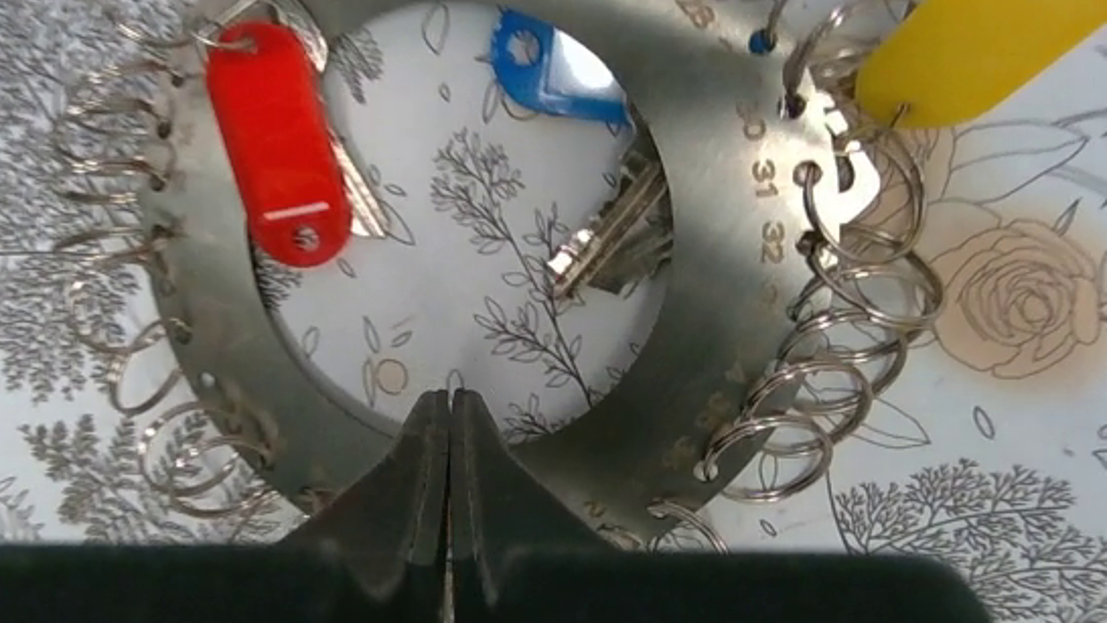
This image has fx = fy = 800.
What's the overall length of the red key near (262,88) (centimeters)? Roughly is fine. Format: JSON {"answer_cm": 5}
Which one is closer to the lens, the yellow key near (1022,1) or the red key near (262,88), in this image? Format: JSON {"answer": "yellow key"}
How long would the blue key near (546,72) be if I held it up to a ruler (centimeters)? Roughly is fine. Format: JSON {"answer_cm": 3}
